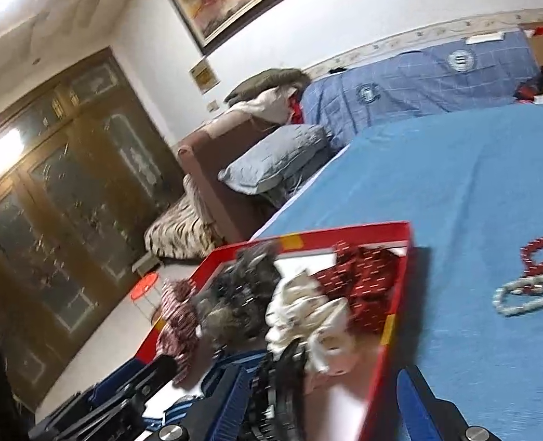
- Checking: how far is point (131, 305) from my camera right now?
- The depth of point (131, 305) is 2.885m.
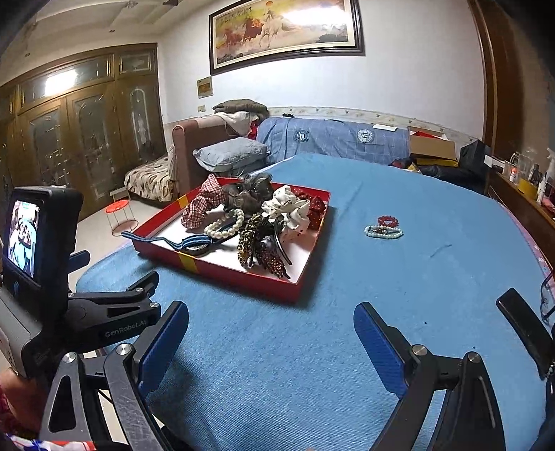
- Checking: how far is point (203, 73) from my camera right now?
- The depth of point (203, 73) is 2.361m.
